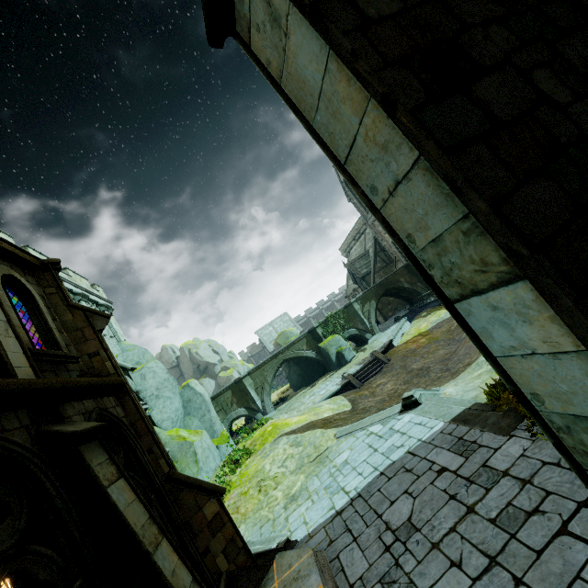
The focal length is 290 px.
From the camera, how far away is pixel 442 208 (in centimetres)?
228

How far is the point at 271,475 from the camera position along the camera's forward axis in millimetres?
12516

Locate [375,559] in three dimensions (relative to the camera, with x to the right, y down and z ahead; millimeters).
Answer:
(1538, 5015, 5562)

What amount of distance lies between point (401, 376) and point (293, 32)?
18160 mm

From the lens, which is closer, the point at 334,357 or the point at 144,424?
the point at 144,424

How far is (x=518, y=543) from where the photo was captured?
13.9 feet

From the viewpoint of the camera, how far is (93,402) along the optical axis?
566 cm

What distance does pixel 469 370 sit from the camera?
12.5m

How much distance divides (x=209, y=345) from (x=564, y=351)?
2597 inches

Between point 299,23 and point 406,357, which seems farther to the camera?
point 406,357

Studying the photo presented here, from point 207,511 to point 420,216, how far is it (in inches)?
297

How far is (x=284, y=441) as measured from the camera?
1431 centimetres

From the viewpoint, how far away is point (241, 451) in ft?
53.4

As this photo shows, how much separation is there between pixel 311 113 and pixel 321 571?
7952 mm

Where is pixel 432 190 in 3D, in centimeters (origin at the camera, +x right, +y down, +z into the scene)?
(107, -80, 227)

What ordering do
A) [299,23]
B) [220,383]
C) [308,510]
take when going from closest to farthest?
[299,23], [308,510], [220,383]

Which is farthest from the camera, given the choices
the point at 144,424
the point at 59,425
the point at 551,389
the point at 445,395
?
the point at 445,395

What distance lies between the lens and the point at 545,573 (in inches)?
146

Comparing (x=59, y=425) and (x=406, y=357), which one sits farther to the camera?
(x=406, y=357)

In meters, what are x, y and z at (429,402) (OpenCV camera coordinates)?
(4.62, 3.71, 10.02)

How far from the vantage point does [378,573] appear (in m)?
5.23

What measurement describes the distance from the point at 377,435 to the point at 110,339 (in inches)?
725

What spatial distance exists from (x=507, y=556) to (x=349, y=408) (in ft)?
45.5
